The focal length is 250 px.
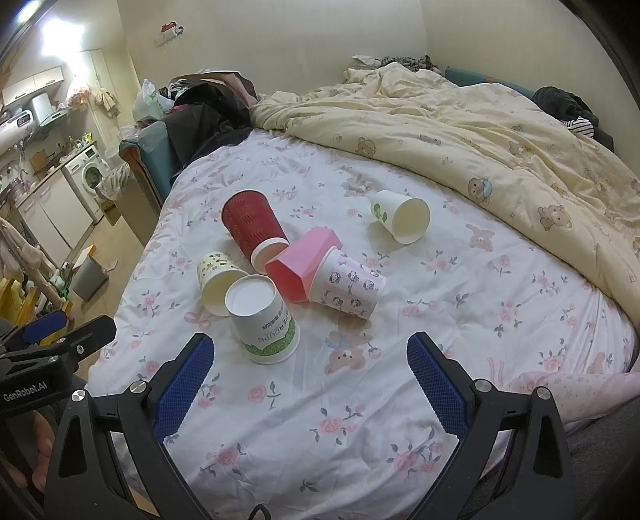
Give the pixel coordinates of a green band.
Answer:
(272, 348)

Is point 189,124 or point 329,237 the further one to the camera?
point 189,124

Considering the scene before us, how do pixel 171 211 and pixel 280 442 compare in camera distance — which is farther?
pixel 171 211

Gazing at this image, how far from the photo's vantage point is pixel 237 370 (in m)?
0.255

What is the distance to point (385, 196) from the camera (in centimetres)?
35.6

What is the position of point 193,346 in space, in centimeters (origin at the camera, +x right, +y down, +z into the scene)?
(-5.2, 3.6, 9.7)

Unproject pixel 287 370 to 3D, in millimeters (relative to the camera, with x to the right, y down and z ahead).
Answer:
(-24, 113, 249)

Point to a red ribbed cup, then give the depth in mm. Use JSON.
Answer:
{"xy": [254, 228], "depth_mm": 339}

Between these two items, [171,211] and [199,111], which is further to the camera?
[199,111]

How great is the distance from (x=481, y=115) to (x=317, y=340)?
81.1 centimetres

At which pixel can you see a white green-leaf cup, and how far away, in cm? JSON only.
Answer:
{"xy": [400, 216], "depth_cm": 32.0}

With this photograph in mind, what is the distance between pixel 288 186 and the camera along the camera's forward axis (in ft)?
1.715

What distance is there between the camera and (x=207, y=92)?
0.913 metres

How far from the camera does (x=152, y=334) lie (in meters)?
0.295

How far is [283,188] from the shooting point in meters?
0.523

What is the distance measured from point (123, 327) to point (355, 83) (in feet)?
4.672

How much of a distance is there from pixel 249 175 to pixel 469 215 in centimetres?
50.8

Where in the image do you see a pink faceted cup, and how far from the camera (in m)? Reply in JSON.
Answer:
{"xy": [304, 266], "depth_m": 0.281}

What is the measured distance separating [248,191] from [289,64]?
4.830 feet

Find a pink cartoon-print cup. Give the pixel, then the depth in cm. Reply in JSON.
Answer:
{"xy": [348, 286], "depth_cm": 25.3}

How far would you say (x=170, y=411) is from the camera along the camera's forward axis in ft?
0.218

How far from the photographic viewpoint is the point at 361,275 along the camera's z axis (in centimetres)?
25.5

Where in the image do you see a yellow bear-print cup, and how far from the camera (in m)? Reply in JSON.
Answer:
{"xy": [219, 280], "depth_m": 0.278}
